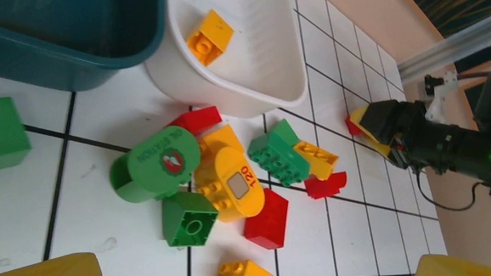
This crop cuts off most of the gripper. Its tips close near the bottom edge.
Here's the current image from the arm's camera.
Are your fingers closer to the green plastic brick at pixel 6,143 or the dark teal container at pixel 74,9?
The green plastic brick
Tell me if the green lego brick at pixel 189,216 is further right than the fingers. (Y/N)
N
Tell me how much farther the gripper must advance to line up with the green lego brick at pixel 189,216.
~132mm
